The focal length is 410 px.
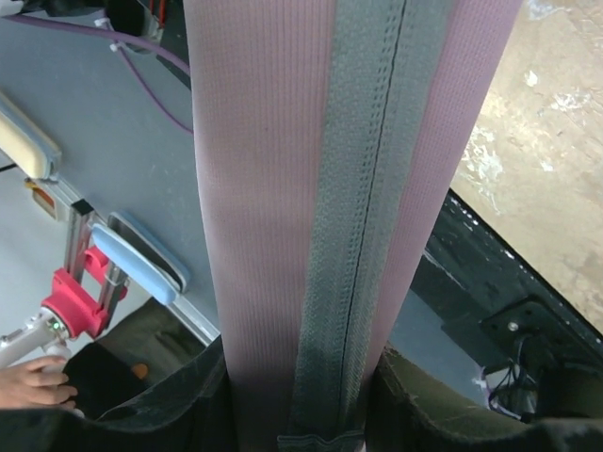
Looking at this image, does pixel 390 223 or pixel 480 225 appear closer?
pixel 390 223

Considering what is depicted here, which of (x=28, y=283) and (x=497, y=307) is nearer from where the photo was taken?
(x=497, y=307)

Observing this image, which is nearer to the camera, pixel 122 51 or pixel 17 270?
pixel 122 51

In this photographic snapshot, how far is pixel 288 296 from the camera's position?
0.079 metres

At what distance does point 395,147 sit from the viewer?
6.3 cm

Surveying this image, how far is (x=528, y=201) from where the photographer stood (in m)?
0.347

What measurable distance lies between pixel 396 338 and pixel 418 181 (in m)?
0.505

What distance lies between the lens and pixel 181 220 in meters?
0.658

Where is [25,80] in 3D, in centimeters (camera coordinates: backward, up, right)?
(-68.7, 24.3, -46.1)

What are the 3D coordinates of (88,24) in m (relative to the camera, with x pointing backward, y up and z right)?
(-0.521, 0.255, -0.270)

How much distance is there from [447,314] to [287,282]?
42.9cm

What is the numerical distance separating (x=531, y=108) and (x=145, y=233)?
24.80 inches

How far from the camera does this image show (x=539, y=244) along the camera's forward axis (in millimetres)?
362

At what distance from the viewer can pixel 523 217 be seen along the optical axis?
357 millimetres

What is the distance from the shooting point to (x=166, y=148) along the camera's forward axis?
1.893ft

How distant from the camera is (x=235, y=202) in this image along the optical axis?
7.5 centimetres

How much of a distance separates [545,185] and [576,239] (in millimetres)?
57

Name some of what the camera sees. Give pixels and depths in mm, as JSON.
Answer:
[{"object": "grey zipper strip", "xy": [363, 188], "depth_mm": 66}, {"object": "pink fabric", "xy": [259, 141], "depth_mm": 68}]
